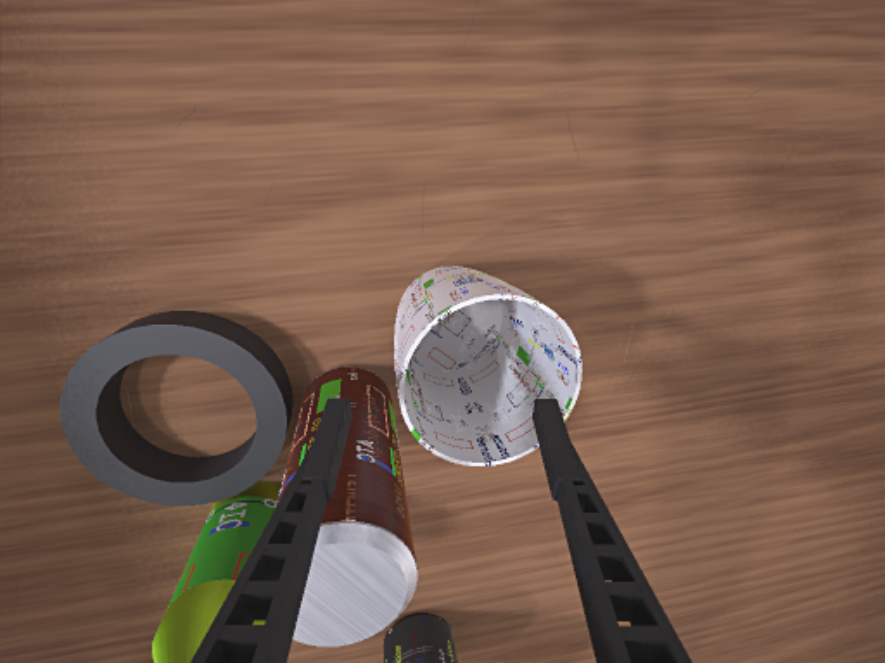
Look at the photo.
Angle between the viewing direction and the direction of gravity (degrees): 22
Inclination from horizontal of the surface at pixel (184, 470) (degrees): 90
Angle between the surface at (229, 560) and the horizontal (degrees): 90
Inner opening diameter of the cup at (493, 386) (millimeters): 72
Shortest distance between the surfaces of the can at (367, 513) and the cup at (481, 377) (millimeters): 17
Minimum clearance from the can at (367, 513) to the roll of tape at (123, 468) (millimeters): 6
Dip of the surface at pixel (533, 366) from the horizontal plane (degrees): 87
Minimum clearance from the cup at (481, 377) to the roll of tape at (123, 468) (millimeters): 65
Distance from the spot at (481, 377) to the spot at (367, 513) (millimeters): 121
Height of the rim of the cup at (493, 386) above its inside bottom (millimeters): 86
